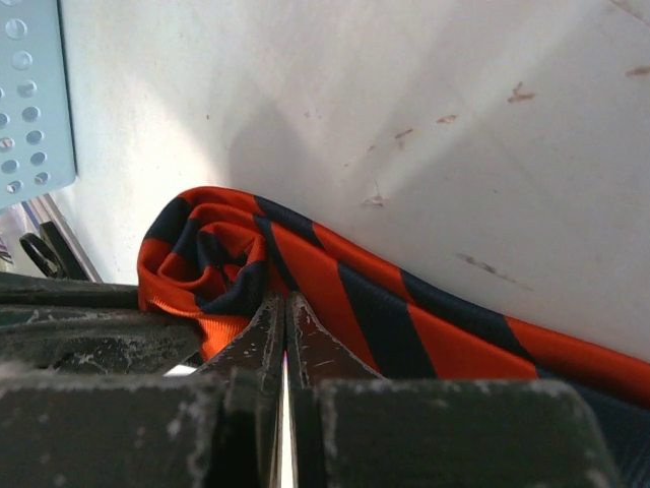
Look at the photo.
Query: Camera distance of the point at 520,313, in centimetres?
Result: It's 10.2 centimetres away.
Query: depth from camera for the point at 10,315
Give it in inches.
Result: Close to 3.8 inches.
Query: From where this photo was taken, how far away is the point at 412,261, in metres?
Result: Depth: 0.116 metres.
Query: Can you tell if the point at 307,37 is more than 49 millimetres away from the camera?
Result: Yes.
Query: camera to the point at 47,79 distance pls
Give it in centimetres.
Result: 21.4 centimetres or so.
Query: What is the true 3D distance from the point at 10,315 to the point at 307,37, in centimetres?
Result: Estimated: 10.1 centimetres.
